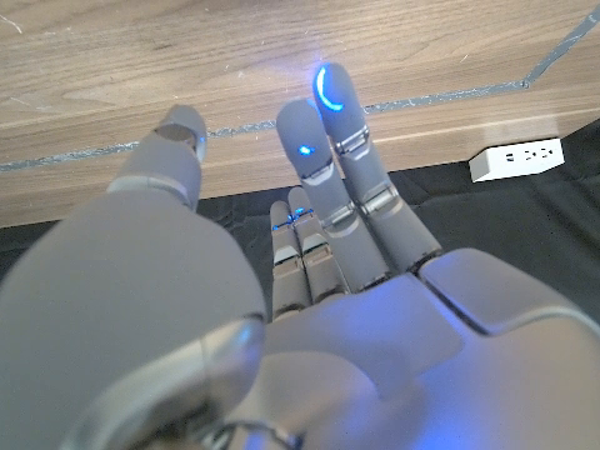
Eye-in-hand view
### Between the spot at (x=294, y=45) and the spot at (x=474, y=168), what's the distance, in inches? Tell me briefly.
The distance of the spot at (x=294, y=45) from the spot at (x=474, y=168) is about 18.6 in.

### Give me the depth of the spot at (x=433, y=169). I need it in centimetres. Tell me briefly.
Looking through the camera, the spot at (x=433, y=169) is about 56.6 cm away.

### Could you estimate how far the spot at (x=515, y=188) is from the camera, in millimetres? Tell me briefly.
The estimated depth of the spot at (x=515, y=188) from the camera is 533 mm.

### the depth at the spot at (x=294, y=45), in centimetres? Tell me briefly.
The distance from the camera to the spot at (x=294, y=45) is 22.7 cm.

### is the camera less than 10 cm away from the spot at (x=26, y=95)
No.

